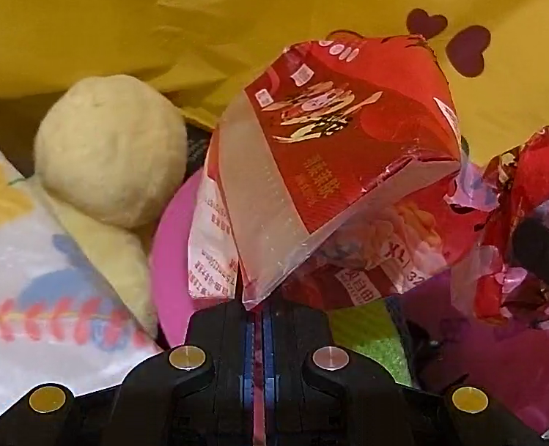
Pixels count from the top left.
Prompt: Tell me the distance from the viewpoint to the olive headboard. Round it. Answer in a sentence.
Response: I can't find the olive headboard in this picture.

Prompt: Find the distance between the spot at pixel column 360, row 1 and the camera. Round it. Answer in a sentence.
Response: Relative to the camera, the spot at pixel column 360, row 1 sits at a depth of 37 cm.

